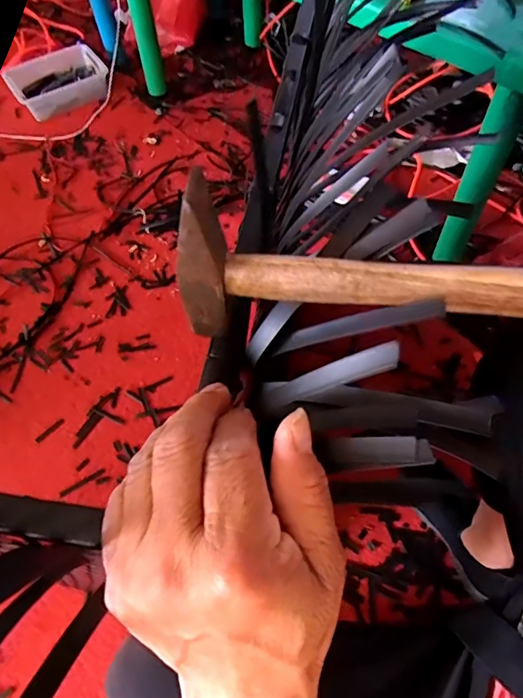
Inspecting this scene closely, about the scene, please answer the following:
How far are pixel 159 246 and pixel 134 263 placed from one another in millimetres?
78

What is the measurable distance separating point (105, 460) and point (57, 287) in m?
0.445

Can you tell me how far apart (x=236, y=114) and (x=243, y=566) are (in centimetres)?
157.2

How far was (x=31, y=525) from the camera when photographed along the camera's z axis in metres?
0.200

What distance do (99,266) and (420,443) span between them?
1.065m

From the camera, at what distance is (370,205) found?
1.073m

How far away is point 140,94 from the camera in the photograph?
5.220ft

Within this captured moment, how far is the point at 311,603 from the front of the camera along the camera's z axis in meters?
0.154

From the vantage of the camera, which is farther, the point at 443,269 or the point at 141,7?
the point at 141,7

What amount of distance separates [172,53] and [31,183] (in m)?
0.773

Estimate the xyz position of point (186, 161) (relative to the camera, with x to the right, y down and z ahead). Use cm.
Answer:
(-20.9, -52.4, 131.2)

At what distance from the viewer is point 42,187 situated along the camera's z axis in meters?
1.271

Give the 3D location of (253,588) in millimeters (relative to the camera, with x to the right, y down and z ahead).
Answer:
(-2, 71, 141)

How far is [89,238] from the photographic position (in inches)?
45.30

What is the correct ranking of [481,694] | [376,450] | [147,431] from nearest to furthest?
[376,450]
[481,694]
[147,431]

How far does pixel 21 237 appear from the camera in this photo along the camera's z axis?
1175mm

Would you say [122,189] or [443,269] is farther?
[122,189]

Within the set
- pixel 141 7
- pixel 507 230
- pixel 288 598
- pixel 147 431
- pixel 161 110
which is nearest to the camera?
pixel 288 598

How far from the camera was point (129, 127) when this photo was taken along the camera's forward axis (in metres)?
1.406

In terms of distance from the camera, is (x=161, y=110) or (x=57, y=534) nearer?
(x=57, y=534)

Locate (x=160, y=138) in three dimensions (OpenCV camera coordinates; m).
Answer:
(-0.300, -0.625, 1.396)

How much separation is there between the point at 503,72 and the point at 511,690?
693 mm

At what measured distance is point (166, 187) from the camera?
4.142ft
